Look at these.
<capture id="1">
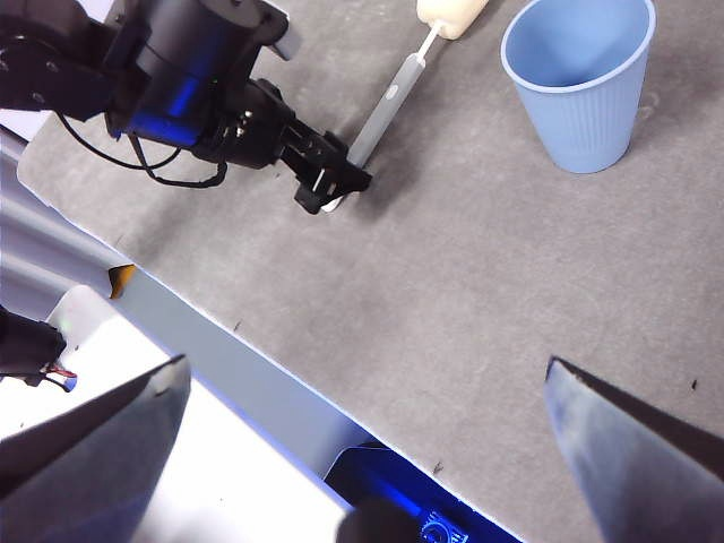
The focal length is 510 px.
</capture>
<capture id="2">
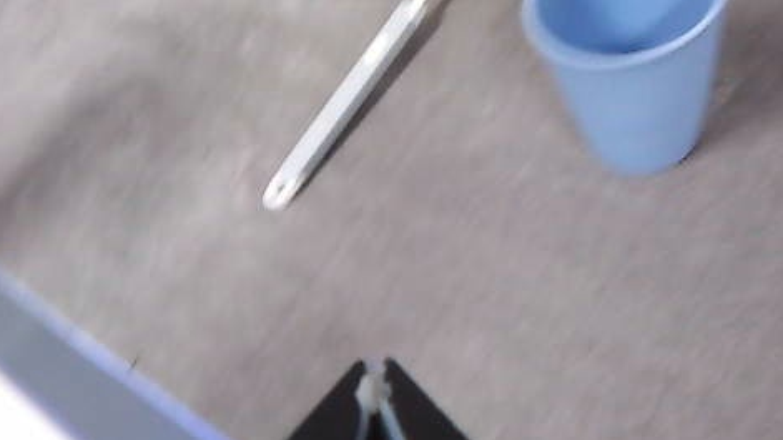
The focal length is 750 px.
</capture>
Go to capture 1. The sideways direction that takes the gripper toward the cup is right.
